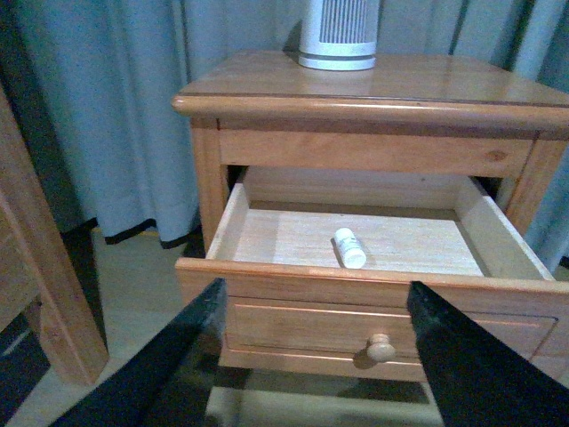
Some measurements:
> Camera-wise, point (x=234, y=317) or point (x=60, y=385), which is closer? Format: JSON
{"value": "point (x=234, y=317)"}
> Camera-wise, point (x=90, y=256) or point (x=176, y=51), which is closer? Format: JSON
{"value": "point (x=176, y=51)"}
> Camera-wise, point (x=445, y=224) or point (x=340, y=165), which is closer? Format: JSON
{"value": "point (x=340, y=165)"}
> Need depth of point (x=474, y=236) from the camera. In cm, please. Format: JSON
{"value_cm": 47.6}
